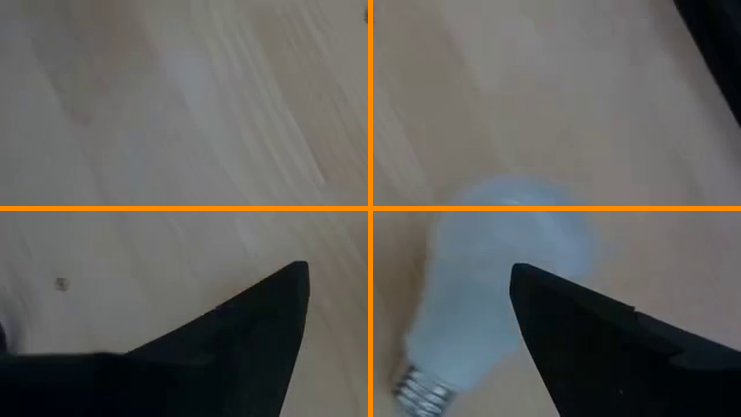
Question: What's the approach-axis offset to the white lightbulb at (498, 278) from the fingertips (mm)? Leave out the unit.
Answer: 32

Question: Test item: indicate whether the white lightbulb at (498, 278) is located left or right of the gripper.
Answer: right

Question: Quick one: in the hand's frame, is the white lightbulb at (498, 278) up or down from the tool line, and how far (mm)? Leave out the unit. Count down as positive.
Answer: +20

